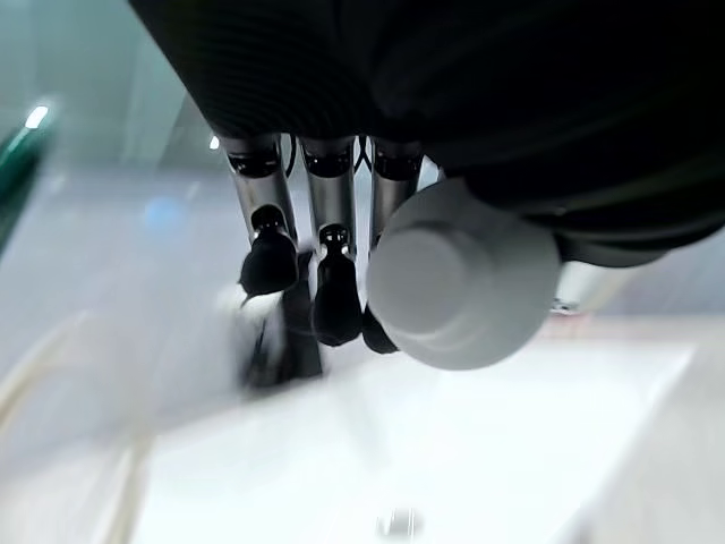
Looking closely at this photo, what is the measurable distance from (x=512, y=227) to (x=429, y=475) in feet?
1.514

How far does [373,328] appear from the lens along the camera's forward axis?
13.8 cm

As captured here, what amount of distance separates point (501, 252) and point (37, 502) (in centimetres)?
41.4

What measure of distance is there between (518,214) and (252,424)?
1.301 feet

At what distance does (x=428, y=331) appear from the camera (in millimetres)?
103

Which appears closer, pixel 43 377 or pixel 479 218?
pixel 479 218

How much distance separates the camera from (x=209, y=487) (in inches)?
13.60

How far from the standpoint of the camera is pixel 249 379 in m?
0.501

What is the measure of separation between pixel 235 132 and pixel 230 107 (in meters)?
0.021

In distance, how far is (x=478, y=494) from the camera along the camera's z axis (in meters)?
0.408

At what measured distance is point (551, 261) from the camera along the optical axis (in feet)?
0.277

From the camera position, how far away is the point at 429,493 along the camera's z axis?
0.432m

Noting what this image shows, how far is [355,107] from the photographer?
0.072 m

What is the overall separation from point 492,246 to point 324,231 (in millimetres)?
74

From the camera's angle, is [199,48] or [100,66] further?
[100,66]

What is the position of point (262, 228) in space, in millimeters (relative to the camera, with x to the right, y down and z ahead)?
(-40, -24, 129)

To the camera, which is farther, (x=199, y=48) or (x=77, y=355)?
(x=77, y=355)

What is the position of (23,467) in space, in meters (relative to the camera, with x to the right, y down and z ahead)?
(-0.358, 0.178, 0.358)

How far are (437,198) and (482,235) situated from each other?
0.050 ft

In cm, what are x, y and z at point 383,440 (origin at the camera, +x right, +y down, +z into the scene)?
(1.7, 19.6, 47.3)

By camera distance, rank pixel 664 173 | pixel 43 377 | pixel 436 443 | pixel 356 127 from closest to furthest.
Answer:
pixel 664 173 < pixel 356 127 < pixel 43 377 < pixel 436 443

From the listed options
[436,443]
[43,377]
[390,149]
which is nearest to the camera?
[390,149]

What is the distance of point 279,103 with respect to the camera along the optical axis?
65 millimetres
